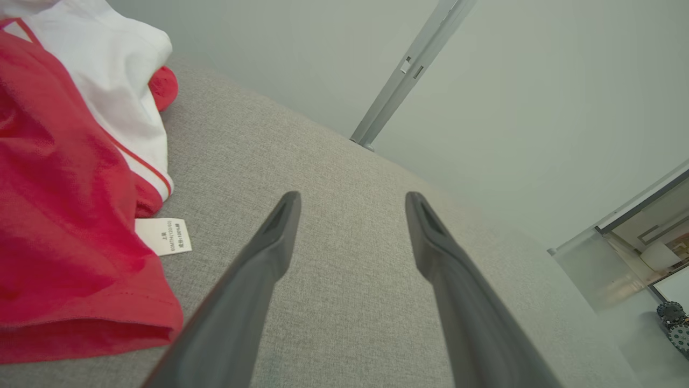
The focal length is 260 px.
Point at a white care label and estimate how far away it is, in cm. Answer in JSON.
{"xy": [163, 236], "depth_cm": 16.3}
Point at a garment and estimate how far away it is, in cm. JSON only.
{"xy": [65, 215], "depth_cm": 12.3}
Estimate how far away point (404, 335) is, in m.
0.213
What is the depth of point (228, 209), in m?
0.207
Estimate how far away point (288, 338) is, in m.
0.168
